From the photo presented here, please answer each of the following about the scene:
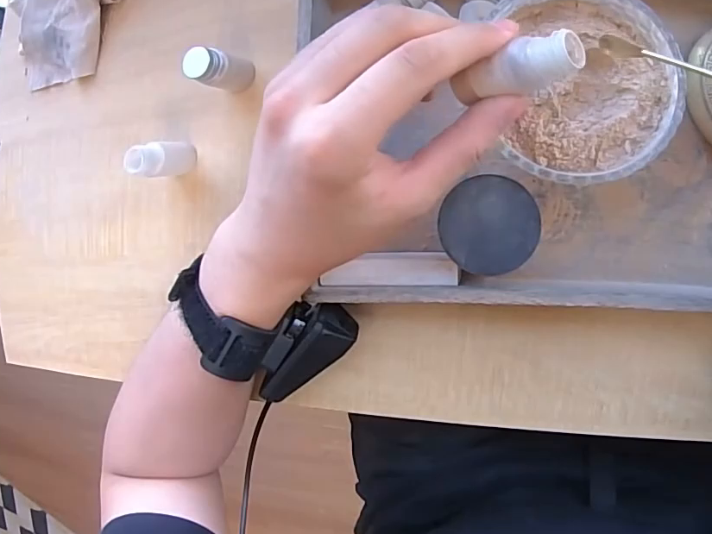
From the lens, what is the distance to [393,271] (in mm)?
276

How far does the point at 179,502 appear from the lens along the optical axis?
305mm

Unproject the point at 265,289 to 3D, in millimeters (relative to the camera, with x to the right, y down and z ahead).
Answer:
(-42, 10, 244)

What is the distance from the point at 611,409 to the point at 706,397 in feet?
0.208

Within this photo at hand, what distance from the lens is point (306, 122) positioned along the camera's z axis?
0.590 ft

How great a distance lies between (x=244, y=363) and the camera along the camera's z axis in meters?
0.267

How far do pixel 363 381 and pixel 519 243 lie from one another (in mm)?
143

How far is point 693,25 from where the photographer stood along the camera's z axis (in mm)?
234

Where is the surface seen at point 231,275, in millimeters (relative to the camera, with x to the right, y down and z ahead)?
(-59, 3, 246)

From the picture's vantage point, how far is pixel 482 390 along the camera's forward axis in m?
0.308

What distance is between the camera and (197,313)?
0.261 m

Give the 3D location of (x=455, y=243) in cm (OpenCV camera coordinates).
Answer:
(4.7, -1.1, 24.8)

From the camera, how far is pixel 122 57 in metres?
0.338

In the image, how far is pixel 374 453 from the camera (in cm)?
48.7
